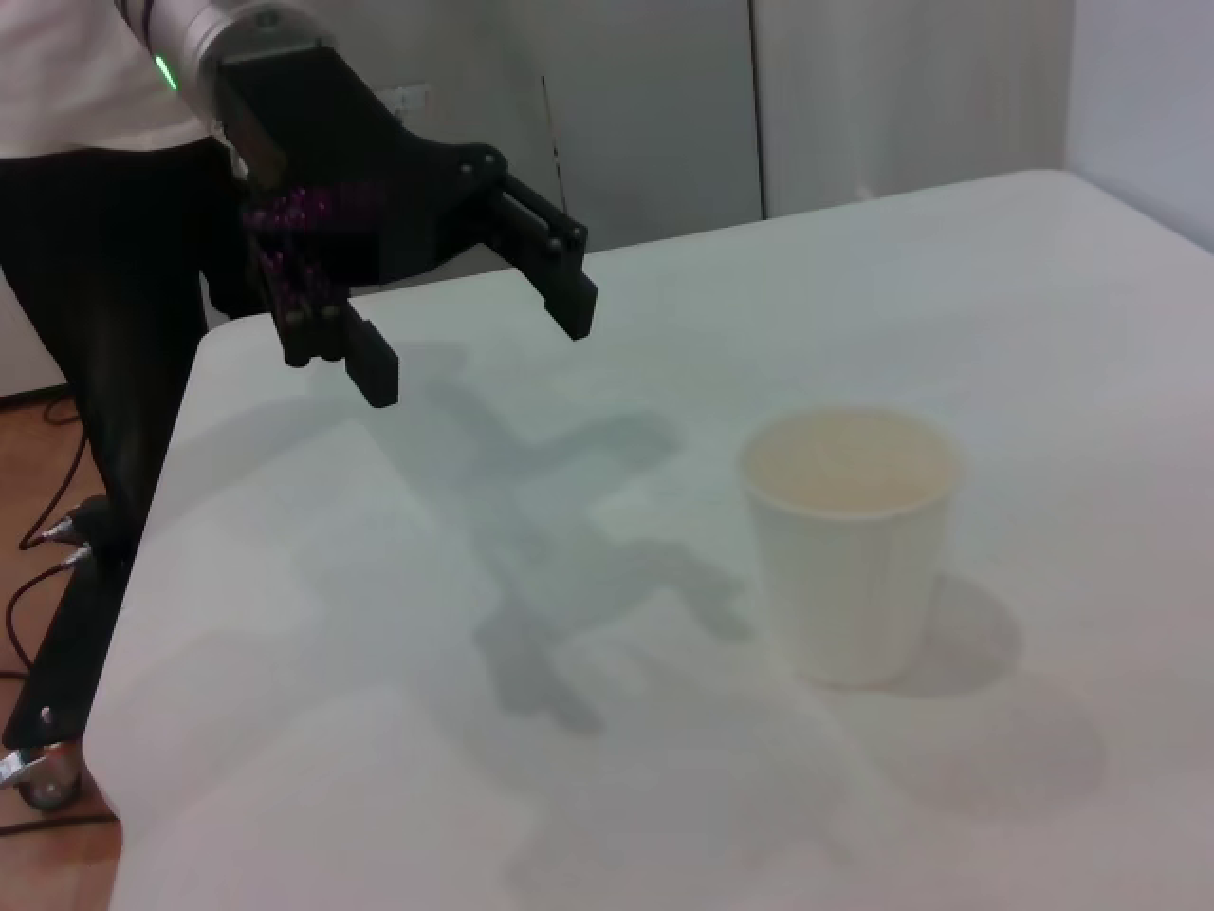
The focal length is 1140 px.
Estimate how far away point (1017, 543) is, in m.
0.485
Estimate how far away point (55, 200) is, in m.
1.176
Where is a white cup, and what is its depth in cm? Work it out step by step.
Location: (848, 484)
Opposite edges: (851, 409), (851, 686)
Span in pixels = 686 - 409 = 277 px
True span ≈ 10.2 cm
Distance = focal length · true span / span in pixels = 1140 · 10.2 / 277 = 42.0 cm
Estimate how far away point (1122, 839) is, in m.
0.360
